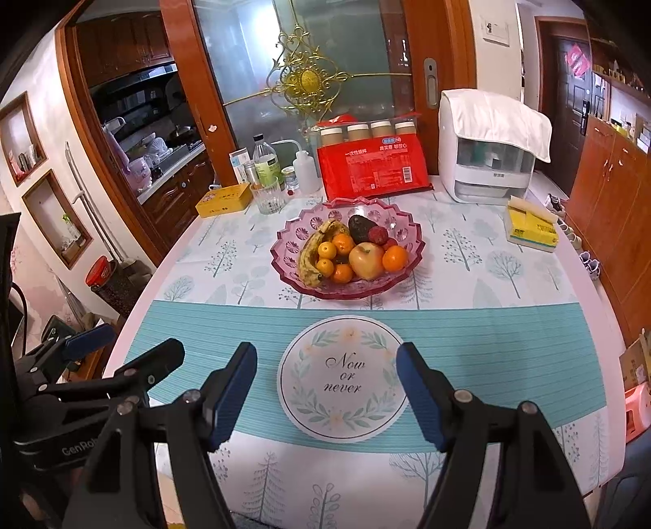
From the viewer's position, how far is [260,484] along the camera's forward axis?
0.807 feet

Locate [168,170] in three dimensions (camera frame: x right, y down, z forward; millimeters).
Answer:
(-1093, -759, 1343)

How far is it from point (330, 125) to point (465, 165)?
346 millimetres

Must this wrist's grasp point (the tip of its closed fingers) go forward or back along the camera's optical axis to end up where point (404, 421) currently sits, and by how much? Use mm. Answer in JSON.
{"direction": "forward", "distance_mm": 153}

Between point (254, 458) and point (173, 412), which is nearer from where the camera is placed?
point (173, 412)

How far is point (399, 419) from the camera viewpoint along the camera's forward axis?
0.286 m

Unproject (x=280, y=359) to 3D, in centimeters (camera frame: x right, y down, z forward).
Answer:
(-7.4, 12.6, 37.7)

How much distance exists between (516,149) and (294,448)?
2.499 feet

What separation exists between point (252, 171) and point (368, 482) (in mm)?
823

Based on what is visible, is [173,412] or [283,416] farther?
[283,416]

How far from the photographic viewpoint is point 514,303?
357 millimetres

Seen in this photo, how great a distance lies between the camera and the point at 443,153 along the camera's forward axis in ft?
1.790

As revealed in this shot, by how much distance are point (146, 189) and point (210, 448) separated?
166.7 centimetres

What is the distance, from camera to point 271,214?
0.666m

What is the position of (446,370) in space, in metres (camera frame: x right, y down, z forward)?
(0.175, 0.133, 0.316)

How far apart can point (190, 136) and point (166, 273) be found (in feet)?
5.577

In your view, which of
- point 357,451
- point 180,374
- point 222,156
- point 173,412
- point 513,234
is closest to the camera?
point 173,412

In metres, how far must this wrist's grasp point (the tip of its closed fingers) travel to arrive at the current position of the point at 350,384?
0.235

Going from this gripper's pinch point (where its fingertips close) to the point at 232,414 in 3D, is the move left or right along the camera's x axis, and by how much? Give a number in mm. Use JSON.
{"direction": "left", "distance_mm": 38}

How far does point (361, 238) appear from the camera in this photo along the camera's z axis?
0.449 metres

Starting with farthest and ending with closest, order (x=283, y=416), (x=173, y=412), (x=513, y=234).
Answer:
(x=513, y=234) → (x=283, y=416) → (x=173, y=412)

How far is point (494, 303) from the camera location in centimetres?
36.7

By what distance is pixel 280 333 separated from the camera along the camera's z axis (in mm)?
410

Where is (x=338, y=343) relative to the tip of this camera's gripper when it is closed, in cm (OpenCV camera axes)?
(1.8, 6.3, 25.1)

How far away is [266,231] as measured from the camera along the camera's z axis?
61.5 cm

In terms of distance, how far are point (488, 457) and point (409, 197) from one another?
603 mm
